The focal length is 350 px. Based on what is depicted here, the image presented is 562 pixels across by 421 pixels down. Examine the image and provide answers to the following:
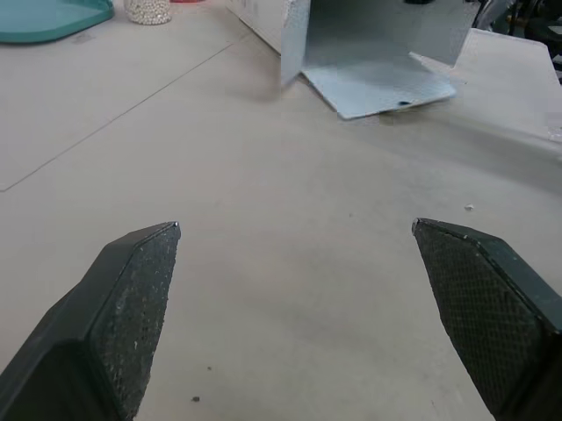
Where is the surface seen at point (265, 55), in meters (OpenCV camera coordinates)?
(-0.019, -0.173, 0.391)

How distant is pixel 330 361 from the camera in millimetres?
155

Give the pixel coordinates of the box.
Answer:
(378, 34)

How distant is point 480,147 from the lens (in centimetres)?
30.2

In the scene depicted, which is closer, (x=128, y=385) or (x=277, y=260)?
(x=128, y=385)

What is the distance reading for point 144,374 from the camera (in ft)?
0.234

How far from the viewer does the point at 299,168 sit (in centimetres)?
25.4

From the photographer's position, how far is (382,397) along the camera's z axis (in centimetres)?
14.5

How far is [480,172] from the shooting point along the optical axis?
275 mm

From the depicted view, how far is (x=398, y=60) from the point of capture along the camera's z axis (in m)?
0.411

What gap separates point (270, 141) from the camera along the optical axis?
0.901ft

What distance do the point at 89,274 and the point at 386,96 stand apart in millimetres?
346

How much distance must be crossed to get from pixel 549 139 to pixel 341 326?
11.79 inches

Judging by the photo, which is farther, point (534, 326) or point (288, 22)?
point (288, 22)

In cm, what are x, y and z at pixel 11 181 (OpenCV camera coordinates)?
(-17.0, -1.7, 21.5)

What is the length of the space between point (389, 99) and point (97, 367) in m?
0.349

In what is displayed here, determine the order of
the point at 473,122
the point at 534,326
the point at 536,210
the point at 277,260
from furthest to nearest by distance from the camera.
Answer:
the point at 473,122, the point at 536,210, the point at 277,260, the point at 534,326

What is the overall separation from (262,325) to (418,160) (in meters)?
0.190
